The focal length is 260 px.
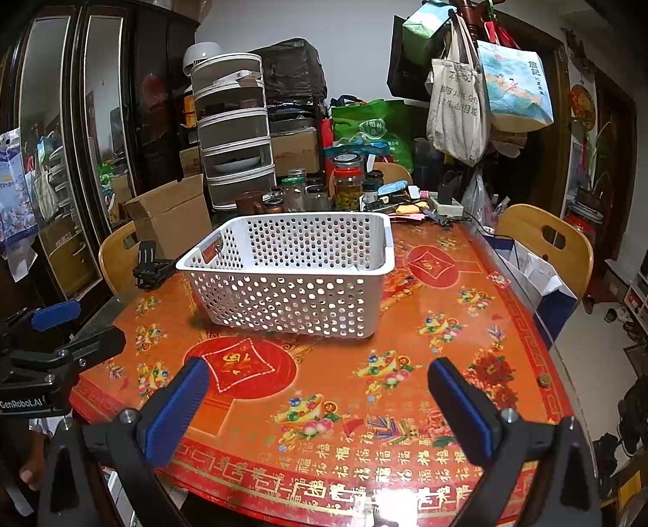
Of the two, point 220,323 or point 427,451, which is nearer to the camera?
point 427,451

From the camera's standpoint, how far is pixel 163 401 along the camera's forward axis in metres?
0.069

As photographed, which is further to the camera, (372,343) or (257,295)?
(372,343)

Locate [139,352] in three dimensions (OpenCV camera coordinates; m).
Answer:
(-0.324, 0.150, 0.354)

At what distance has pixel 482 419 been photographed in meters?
0.060

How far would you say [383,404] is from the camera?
0.884ft

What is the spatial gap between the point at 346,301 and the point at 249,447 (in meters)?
0.208

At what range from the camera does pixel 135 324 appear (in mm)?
420

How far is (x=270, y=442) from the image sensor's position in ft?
0.769

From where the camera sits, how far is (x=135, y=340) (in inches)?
14.91

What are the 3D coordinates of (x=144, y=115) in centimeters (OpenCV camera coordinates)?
(-83.3, -72.2, 86.8)

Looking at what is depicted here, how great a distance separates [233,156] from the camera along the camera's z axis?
763mm

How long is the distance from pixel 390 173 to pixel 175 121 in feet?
3.864

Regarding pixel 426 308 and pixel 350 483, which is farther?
pixel 426 308

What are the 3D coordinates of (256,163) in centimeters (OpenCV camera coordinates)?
(-21.7, -33.0, 78.8)

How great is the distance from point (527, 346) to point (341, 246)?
37.9cm

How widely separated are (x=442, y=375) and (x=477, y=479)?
0.219m

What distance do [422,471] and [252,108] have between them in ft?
3.001

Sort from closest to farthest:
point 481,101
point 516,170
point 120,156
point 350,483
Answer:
1. point 350,483
2. point 481,101
3. point 516,170
4. point 120,156

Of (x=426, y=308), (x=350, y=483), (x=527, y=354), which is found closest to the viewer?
(x=350, y=483)

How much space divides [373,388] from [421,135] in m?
1.321

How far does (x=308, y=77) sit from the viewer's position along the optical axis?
1009 millimetres

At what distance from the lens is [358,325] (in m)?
0.338
